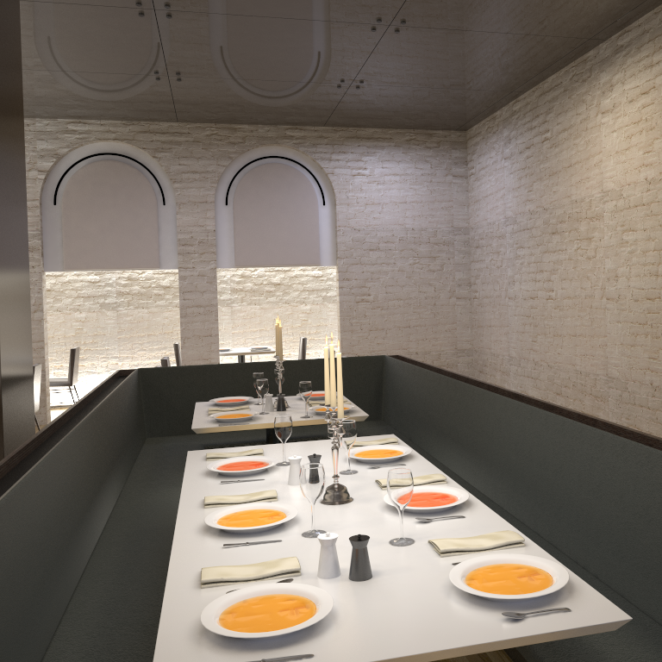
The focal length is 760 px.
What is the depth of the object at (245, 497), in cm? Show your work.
Edge pixels: (203, 502), (277, 494)
Real size: about 29.1 cm
Size in the image = sqrt((277 - 203)^2 + (502 - 494)^2) = 74 px
Depth = focal length * real size / size in the image = 760 * 29.1 / 74 = 298.9 cm
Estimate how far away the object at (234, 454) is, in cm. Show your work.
Edge pixels: (206, 456), (263, 450)
Real size: about 28.7 cm
Size in the image = sqrt((263 - 206)^2 + (456 - 450)^2) = 57 px
Depth = focal length * real size / size in the image = 760 * 28.7 / 57 = 382.7 cm
